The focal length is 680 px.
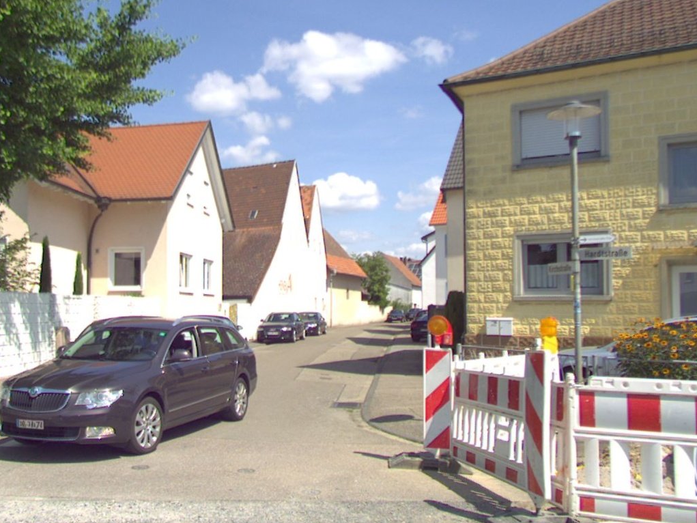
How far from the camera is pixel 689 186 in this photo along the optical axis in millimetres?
15406

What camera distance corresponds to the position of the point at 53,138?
11.7 m

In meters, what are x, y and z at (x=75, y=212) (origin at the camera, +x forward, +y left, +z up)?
(20.66, 8.71, 1.54)

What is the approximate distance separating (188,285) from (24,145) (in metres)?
13.2

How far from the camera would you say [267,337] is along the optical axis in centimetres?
3093

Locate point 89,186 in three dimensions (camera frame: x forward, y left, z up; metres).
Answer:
(22.05, 8.79, 2.52)

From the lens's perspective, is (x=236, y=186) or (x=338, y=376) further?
(x=236, y=186)

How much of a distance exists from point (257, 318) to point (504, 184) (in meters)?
20.0

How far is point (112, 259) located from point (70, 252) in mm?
1656

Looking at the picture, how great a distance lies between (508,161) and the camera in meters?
16.4

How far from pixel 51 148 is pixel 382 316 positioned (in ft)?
228

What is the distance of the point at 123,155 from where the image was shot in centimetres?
2396

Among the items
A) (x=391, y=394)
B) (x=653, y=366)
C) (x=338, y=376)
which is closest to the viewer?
(x=653, y=366)

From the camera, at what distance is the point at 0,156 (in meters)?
9.67

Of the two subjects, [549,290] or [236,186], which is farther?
[236,186]

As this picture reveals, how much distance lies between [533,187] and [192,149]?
12.4m

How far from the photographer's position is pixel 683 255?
1508cm

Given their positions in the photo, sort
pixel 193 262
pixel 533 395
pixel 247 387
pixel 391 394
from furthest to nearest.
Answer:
pixel 193 262 → pixel 391 394 → pixel 247 387 → pixel 533 395

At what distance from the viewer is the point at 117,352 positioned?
920 centimetres

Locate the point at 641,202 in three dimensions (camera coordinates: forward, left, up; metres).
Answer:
(15.38, -5.83, 1.16)

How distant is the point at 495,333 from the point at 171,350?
9279 mm

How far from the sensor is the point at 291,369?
19091 millimetres

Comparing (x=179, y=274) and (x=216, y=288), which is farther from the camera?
(x=216, y=288)
